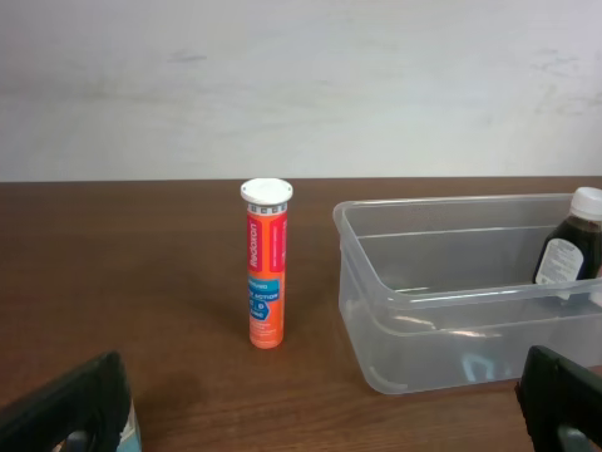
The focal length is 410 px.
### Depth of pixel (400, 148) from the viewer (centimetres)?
65

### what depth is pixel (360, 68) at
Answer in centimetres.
58

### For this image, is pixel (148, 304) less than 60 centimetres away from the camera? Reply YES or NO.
YES

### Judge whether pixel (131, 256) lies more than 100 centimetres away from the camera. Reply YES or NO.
NO

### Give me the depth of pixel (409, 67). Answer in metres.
0.59

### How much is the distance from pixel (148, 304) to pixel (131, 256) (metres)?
0.09

